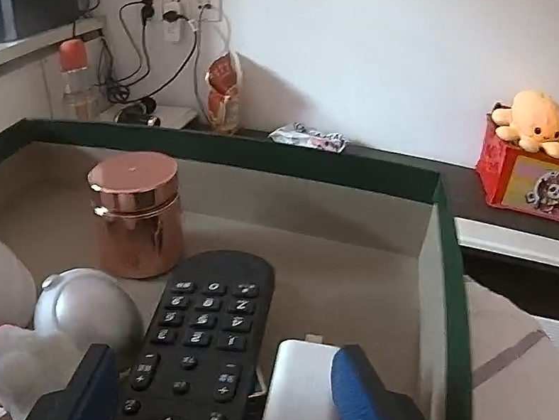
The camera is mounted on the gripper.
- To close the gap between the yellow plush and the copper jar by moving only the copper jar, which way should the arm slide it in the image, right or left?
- right
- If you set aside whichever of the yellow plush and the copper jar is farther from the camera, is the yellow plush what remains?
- no
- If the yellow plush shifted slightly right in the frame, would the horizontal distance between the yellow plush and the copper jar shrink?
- no
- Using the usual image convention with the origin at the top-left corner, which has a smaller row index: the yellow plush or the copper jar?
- the yellow plush
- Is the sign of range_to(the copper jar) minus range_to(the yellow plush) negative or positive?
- negative
